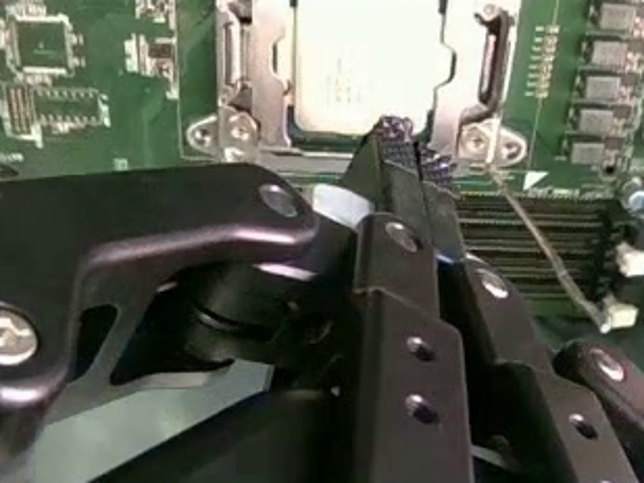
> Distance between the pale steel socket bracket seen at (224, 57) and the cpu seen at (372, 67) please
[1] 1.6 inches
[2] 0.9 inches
1
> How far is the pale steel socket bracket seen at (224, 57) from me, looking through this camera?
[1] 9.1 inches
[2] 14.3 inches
1
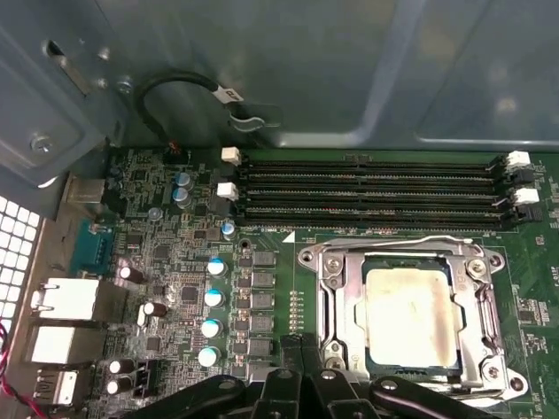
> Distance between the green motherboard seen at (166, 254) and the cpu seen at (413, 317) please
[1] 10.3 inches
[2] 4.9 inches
2
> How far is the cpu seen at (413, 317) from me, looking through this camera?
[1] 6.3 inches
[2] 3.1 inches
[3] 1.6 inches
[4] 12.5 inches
1
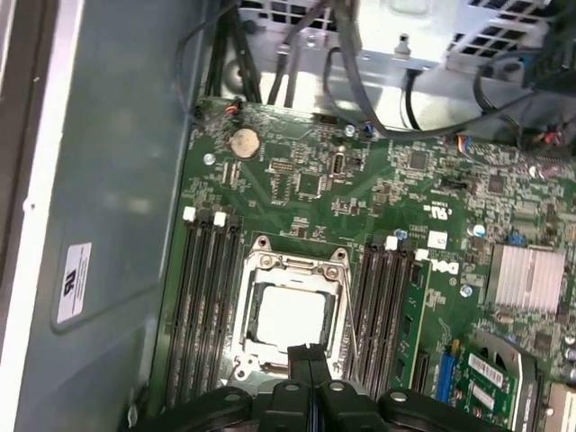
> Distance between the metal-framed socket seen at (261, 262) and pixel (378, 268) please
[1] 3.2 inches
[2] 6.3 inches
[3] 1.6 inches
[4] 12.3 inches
1
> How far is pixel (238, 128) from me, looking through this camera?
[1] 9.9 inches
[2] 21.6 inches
1
